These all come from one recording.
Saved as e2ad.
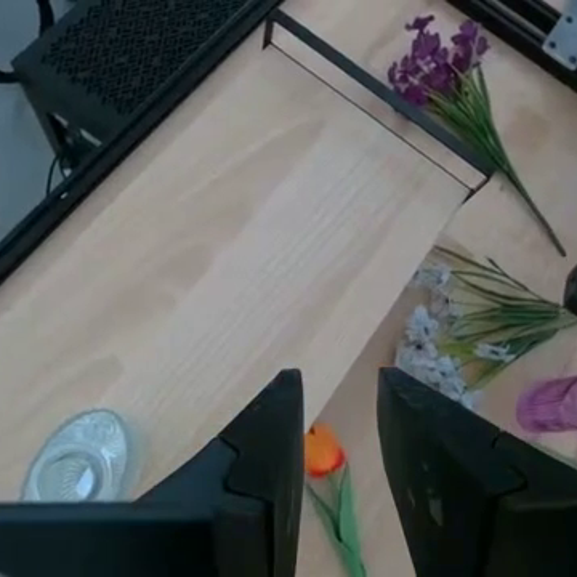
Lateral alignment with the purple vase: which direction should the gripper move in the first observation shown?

right

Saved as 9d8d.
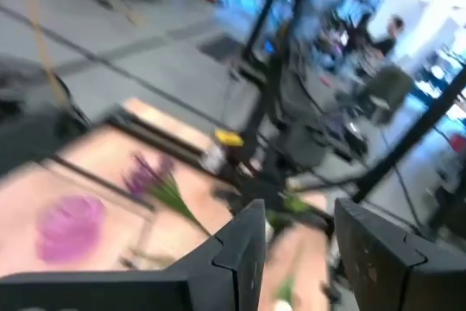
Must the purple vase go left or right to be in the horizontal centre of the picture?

right

